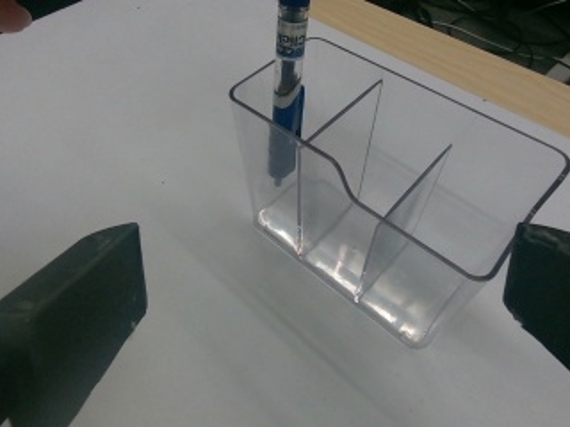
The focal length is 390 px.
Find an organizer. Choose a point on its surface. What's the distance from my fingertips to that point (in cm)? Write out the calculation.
Where the fingertips would meet: pixel (318, 235), depth: about 11.2 cm
Organizer: pixel (417, 180), depth: about 16.2 cm
Forward = object depth - fingertip depth = 16.2 - 11.2 = 5.0 cm
Right of the fingertips: about 4.6 cm
Down from the fingertips: about -2.0 cm
Total distance = sqrt(forward^2 + right^2 + down^2) = sqrt(5.0^2 + 4.6^2 + (-2.0)^2) = 7.1 cm
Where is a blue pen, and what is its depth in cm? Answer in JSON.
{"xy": [293, 91], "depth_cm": 17.7}
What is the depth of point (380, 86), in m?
0.180
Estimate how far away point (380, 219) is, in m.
0.145
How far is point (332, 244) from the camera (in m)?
0.187
